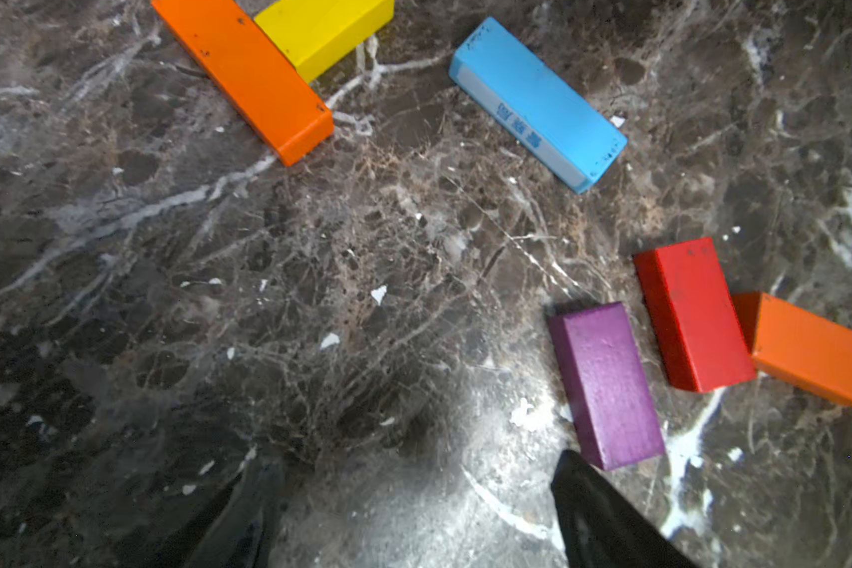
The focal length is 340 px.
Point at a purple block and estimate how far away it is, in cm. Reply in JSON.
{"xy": [603, 385], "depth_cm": 13.9}
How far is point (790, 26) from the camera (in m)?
0.196
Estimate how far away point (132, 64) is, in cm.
15.7
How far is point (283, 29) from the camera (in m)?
0.150
